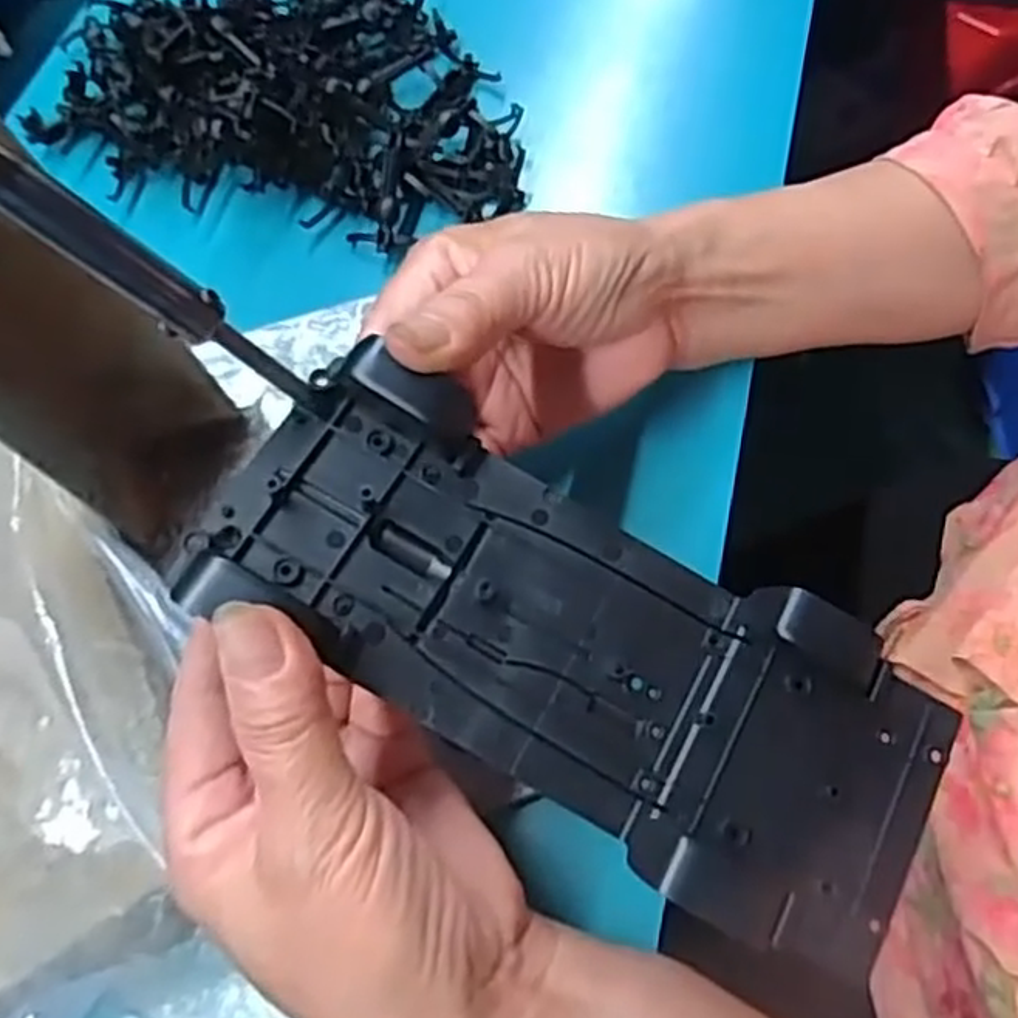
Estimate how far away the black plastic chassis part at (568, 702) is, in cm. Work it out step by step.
Endpoints: (244, 463), (913, 862)
Physical size ≈ 19.5 cm
Size in the image = √((913 - 244)² + (862 - 463)²) = 779 px
Focal length ≈ 980 px
Distance from the camera = focal length · physical size / size in the image = 980 · 19.5 / 779 = 24.5 cm
